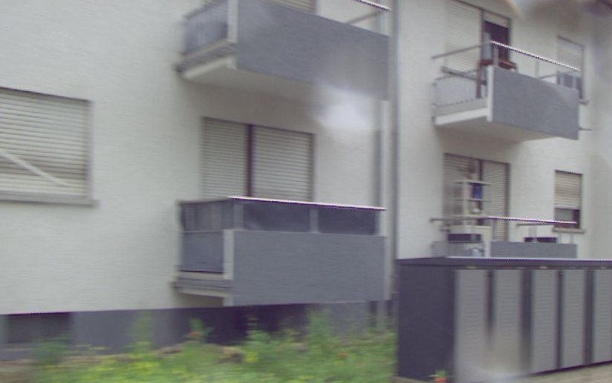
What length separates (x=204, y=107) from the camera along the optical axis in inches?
412

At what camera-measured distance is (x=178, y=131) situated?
10.2 meters

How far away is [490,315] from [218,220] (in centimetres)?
357

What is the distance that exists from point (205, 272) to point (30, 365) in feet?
8.43

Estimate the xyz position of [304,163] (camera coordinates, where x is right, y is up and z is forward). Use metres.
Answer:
(-0.02, 0.41, 11.61)

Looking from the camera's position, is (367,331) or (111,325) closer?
(111,325)

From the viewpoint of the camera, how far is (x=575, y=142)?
16.3 m

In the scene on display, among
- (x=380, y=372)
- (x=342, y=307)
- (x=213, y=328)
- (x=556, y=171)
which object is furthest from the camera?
(x=556, y=171)

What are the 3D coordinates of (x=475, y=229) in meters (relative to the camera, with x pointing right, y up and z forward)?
(3.12, -0.68, 13.46)

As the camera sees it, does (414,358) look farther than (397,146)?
No

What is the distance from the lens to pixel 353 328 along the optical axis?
32.6 feet

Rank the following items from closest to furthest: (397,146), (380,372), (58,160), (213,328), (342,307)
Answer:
(380,372), (58,160), (213,328), (342,307), (397,146)

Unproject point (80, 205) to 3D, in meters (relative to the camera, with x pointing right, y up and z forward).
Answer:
(-2.81, -0.18, 9.27)

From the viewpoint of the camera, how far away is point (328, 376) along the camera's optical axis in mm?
7820

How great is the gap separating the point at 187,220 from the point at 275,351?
2.67 m

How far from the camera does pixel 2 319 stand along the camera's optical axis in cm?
859

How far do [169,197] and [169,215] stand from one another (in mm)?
239

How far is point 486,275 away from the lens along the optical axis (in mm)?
8031

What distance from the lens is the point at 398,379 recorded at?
7823 mm

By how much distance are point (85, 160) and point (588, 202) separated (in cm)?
1167

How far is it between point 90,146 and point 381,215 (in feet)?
16.4

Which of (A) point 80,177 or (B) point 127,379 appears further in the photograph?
(A) point 80,177

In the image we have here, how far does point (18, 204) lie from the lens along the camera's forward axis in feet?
28.9
